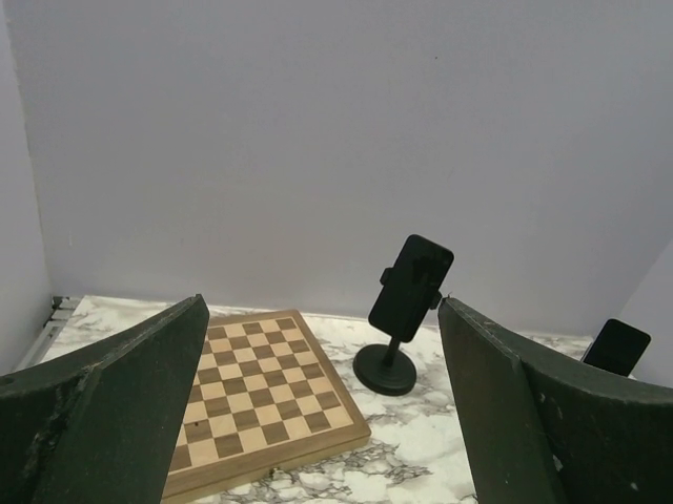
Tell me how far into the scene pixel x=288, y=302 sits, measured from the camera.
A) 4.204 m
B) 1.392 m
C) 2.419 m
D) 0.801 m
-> D
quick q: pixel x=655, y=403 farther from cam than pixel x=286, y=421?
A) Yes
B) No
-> B
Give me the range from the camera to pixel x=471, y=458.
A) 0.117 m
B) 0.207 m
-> A
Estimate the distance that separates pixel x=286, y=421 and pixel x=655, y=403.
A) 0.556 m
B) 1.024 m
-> A
